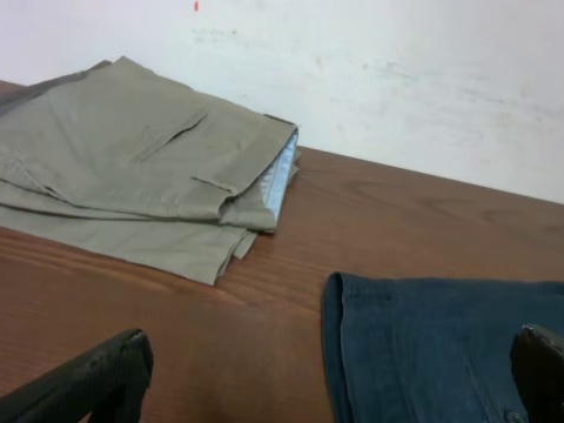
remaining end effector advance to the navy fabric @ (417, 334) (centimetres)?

I'd say 16.6 cm.

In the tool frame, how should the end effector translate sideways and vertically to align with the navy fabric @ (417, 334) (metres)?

Shift 0.070 m to the right and 0.156 m down.

